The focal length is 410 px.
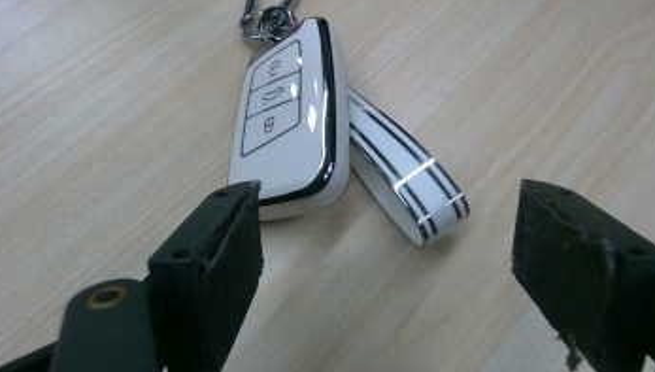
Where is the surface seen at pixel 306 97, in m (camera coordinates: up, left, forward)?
(0.027, 0.006, 0.126)

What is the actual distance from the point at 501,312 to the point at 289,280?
67mm

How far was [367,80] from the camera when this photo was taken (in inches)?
6.29

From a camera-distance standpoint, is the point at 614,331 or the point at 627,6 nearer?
the point at 614,331

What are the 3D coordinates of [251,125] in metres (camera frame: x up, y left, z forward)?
(0.020, 0.024, 0.134)

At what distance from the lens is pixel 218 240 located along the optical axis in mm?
75

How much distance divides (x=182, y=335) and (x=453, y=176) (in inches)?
4.13

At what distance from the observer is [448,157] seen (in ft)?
0.479

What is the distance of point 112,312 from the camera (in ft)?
0.208

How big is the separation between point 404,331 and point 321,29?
100 millimetres

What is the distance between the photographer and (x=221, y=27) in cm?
17.1

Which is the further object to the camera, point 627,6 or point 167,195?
point 627,6

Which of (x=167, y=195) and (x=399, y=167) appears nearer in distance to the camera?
(x=399, y=167)

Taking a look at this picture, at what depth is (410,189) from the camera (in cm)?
11.9

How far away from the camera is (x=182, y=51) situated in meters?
0.167

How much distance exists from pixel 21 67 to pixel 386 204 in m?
0.150

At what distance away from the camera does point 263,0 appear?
176mm

